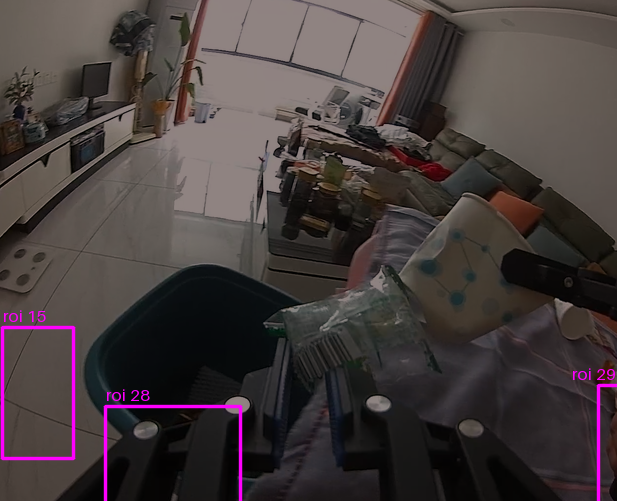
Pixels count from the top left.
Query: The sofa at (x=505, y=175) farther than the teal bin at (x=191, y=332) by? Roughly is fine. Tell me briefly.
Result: The sofa at (x=505, y=175) sits 156 cm further back.
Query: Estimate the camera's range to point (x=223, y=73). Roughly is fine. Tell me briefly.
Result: It's about 370 cm away.
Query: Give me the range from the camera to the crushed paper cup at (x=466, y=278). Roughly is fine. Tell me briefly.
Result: The camera is 16 cm from the crushed paper cup at (x=466, y=278).
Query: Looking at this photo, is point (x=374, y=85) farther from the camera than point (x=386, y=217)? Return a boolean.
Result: true
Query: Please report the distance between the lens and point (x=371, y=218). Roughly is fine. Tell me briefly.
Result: The depth is 101 cm.
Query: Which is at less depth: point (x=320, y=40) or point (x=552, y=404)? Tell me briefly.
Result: Point (x=552, y=404) is closer.
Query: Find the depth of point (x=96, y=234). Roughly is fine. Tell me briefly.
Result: The camera is 118 cm from point (x=96, y=234).
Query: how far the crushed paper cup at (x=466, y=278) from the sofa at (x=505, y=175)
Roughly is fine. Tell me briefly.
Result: Best guess: 226 cm.
